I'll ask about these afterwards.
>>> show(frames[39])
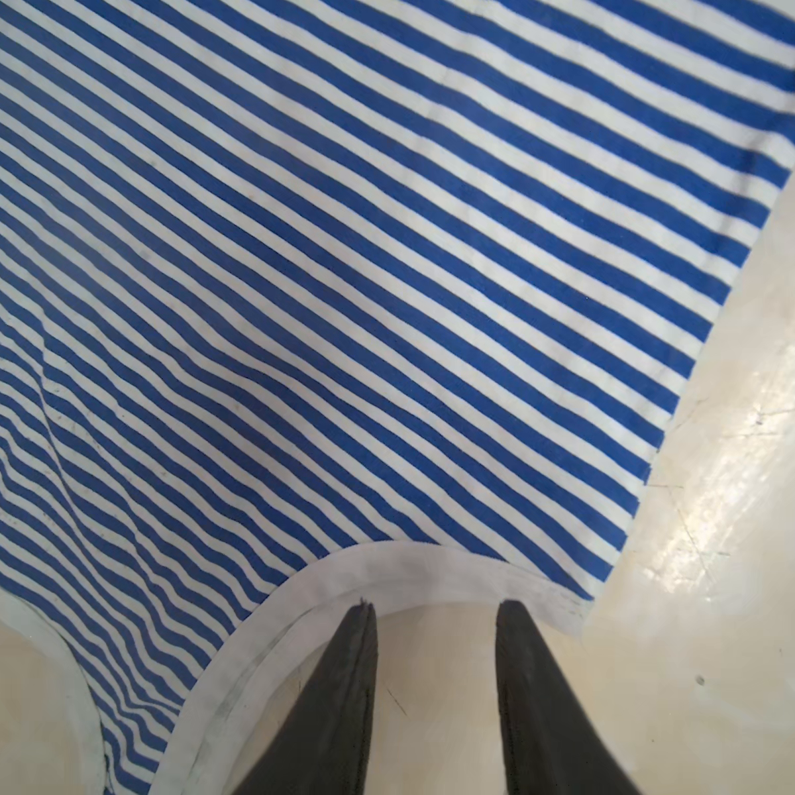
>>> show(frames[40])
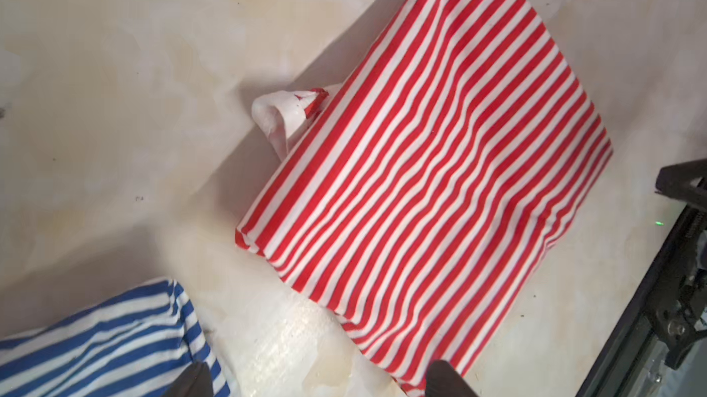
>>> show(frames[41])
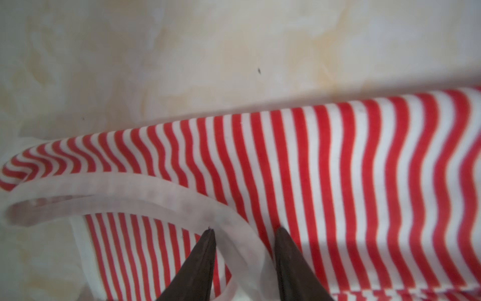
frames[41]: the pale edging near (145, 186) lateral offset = 5.6 cm to the left
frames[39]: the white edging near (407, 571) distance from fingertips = 5.6 cm
